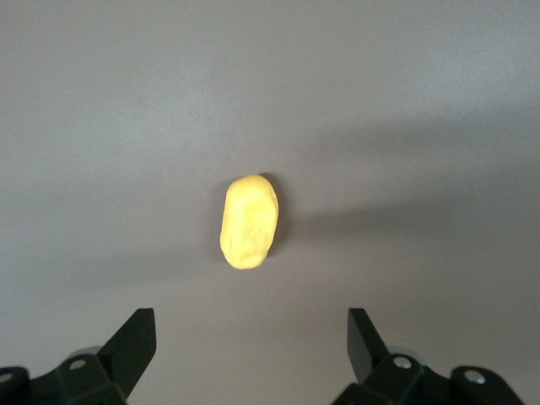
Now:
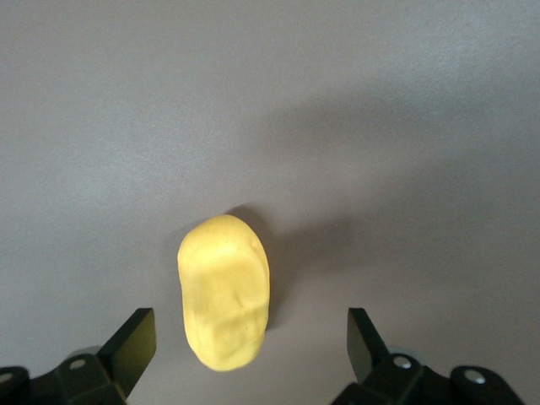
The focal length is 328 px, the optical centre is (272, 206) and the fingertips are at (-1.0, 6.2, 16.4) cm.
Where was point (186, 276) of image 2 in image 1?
[229, 205]
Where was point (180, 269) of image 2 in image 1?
[227, 201]
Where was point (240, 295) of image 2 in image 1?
[260, 223]
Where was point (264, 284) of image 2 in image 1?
[274, 220]
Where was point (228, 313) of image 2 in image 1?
[250, 232]
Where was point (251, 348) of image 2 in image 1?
[259, 256]
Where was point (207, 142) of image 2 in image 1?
[253, 128]
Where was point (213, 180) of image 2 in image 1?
[252, 152]
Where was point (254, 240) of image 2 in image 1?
[274, 193]
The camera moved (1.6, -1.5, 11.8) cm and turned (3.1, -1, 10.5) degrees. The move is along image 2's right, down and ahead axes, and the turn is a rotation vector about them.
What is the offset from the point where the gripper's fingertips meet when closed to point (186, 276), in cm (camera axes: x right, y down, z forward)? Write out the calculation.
Same point in image 1: (229, 205)
Lens distortion: small
Corrected for the turn = (229, 205) rotated by (-3.1, 1, -10.5) degrees = (237, 230)
Disparity in x = 237 - 186 = 51 px
Pixels from centre = 237 - 272 = -35 px
Depth = (focal length × move right - pixels from centre × move ahead) / disparity = (328 × 1.6 - (-35) × 11.8) / 51 = (524.8 - (-413)) / 51 = 937.8 / 51 = 18.4 cm
Right of the camera = (x - centre x) × depth / focal length = (186 - 272) × 18.4 / 328 = -4.8 cm
Down from the camera = (y - centre y) × depth / focal length = (276 - 206) × 18.4 / 328 = 3.9 cm
From the fingertips = (right, down, depth) - fingertips = (-4.8, 3.9, 18.4) - (-1.0, 6.2, 16.4) = (-3.8, -2.3, 2.0) cm
Would the fingertips close on that exact spot? no
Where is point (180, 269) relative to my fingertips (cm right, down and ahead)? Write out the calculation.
Same point in image 1: (227, 201)
Lens distortion: small
Corrected for the turn = (227, 201) rotated by (-3.1, 1, -10.5) degrees = (234, 226)
Disparity in x = 234 - 180 = 54 px
Pixels from centre = 234 - 272 = -38 px
Depth = (focal length × move right - pixels from centre × move ahead) / disparity = (328 × 1.6 - (-38) × 11.8) / 54 = (524.8 - (-448.4)) / 54 = 973.2 / 54 = 18.0 cm
Right of the camera = (x - centre x) × depth / focal length = (180 - 272) × 18.0 / 328 = -5.0 cm
Down from the camera = (y - centre y) × depth / focal length = (269 - 206) × 18.0 / 328 = 3.5 cm
From the fingertips = (right, down, depth) - fingertips = (-5.0, 3.5, 18.0) - (-1.0, 6.2, 16.4) = (-4.0, -2.7, 1.6) cm
Would the fingertips close on that exact spot? no
